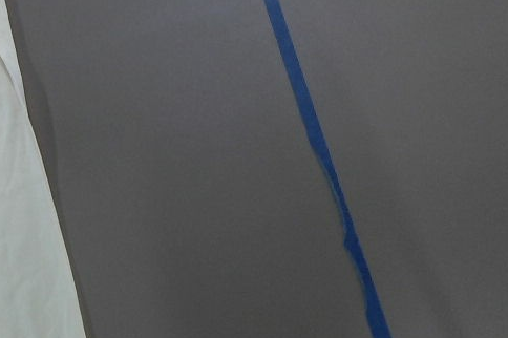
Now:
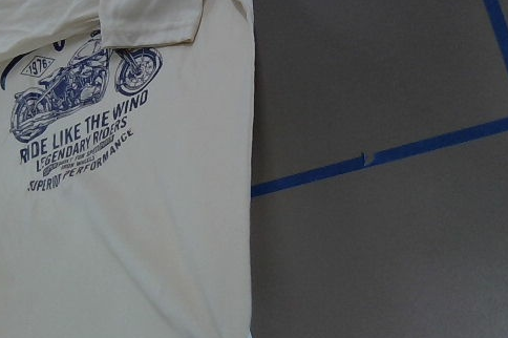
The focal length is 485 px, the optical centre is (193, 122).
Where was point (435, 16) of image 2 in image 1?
[304, 331]
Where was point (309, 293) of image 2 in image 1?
out of view
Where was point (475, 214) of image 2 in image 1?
out of view
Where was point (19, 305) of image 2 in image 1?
out of view
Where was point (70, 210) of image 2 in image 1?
out of view
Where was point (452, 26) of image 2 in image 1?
out of view
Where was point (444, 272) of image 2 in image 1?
out of view
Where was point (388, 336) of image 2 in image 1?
out of view
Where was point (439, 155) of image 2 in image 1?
out of view
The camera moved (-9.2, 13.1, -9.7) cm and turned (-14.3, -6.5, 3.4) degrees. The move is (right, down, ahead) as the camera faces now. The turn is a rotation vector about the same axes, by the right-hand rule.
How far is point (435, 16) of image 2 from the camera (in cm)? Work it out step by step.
Same point in image 1: (304, 331)
Lens distortion: small
Corrected for the turn = (304, 331) rotated by (14.3, 6.5, -3.4) degrees = (362, 195)
Shift in y = 195 - 16 = 179 px
Pixels from centre = 195 - 122 = 73 px
Depth = (focal length * move down - pixels from centre * move ahead) / shift = (485 * 13.1 - 73 * (-9.7)) / 179 = (6353.5 - (-708.1)) / 179 = 7061.6 / 179 = 39.5 cm
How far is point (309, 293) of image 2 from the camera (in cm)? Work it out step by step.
Same point in image 1: out of view, so can't triangulate
Estimated depth: about 41.2 cm
